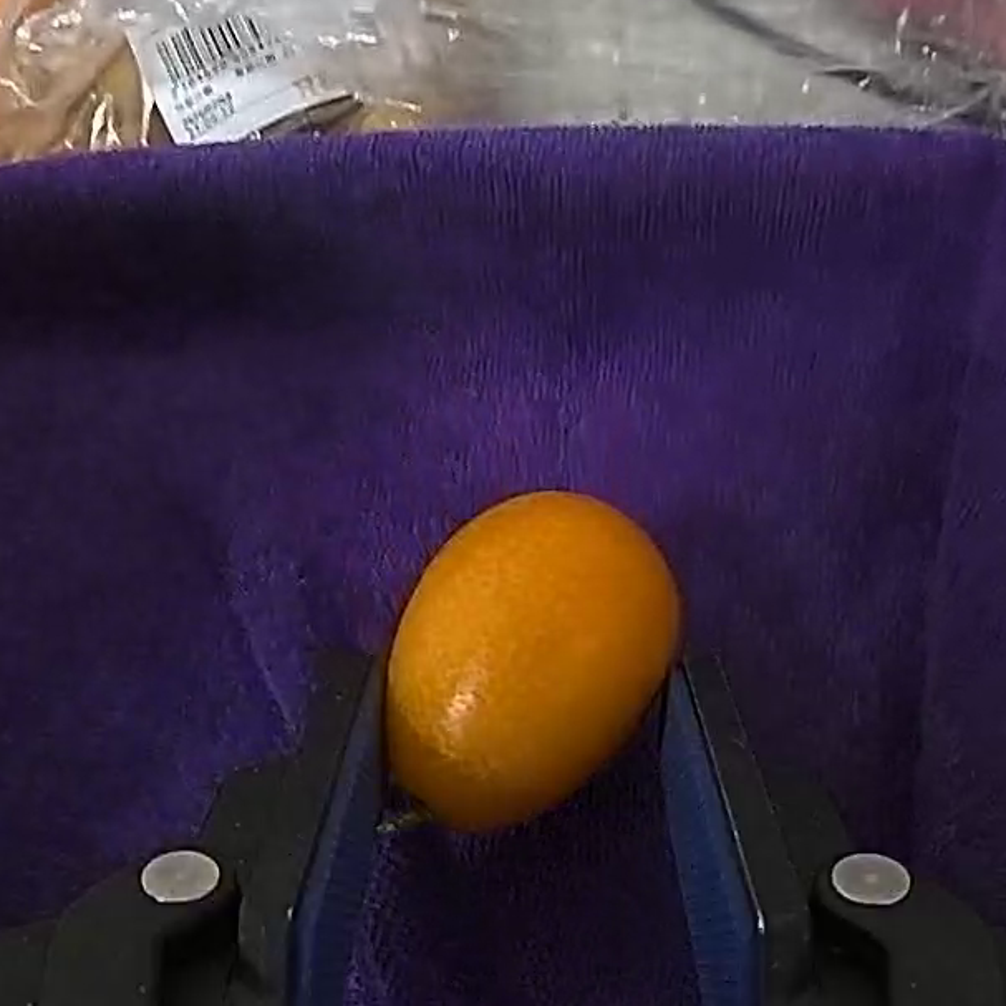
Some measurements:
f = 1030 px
Set the gripper width for the oval orange fruit at (537, 642): how wide is it? In m, please. Reply in plain English.
Answer: I'd estimate 0.029 m.
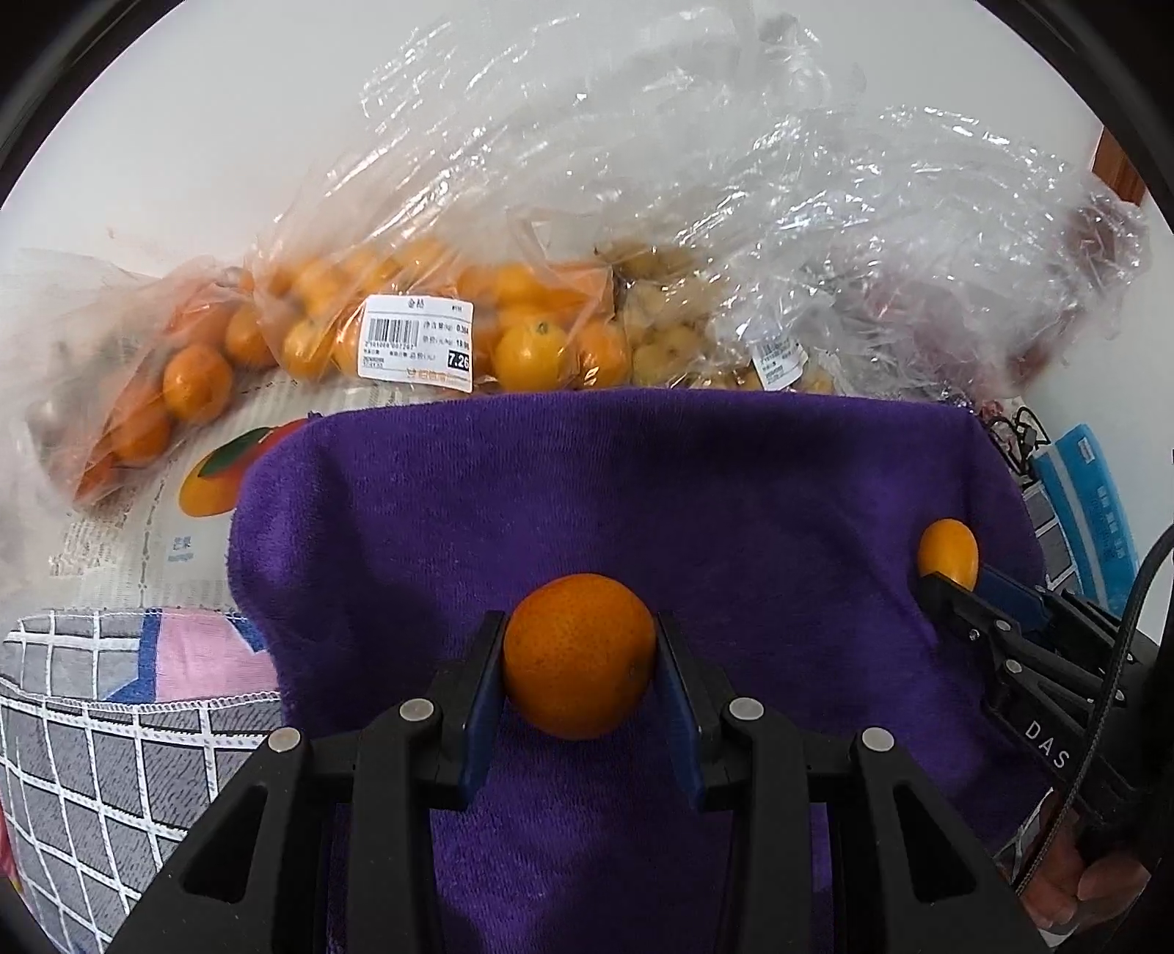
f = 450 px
Set the gripper width for the round orange at (580, 641): how wide is it? In m, please. Reply in plain English.
Answer: I'd estimate 0.034 m.
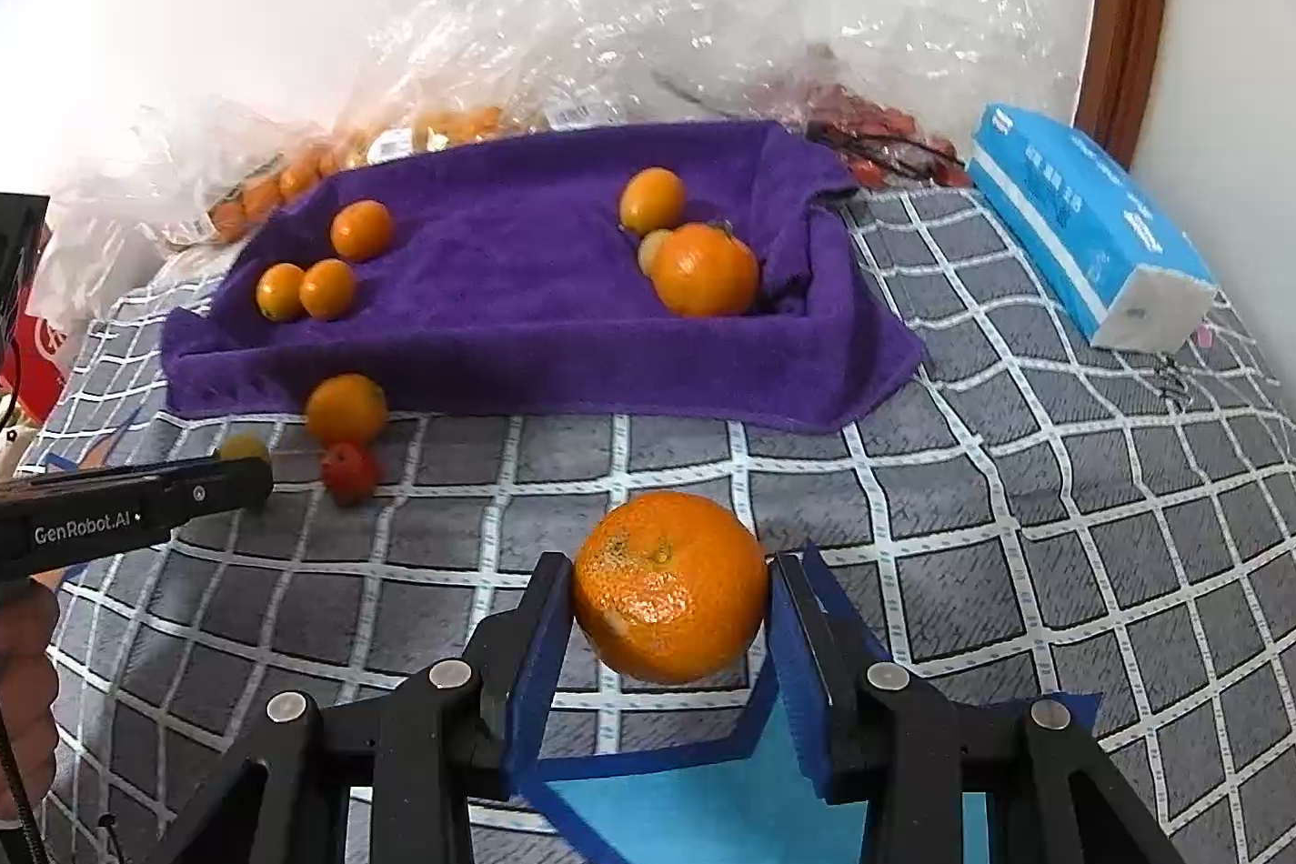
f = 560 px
Set the gripper width for the large orange at (670, 586): how wide is it? In m, please. Reply in plain English.
Answer: I'd estimate 0.039 m.
